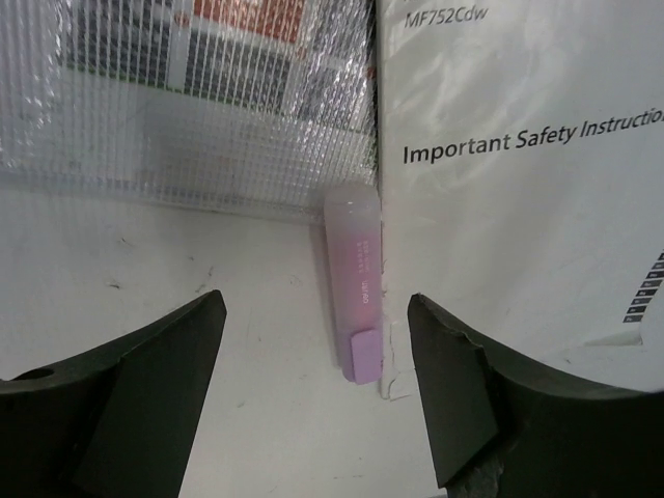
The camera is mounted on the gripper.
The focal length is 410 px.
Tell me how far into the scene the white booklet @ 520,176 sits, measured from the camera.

Roughly 17.9 centimeters.

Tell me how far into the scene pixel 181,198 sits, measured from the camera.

Roughly 15.5 centimeters.

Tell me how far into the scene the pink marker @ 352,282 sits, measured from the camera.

Roughly 18.5 centimeters.

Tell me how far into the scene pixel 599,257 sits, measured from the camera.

Roughly 22.6 centimeters.

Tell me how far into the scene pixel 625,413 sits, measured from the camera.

Roughly 4.3 centimeters.

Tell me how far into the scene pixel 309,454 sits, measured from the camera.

Roughly 27.4 centimeters.

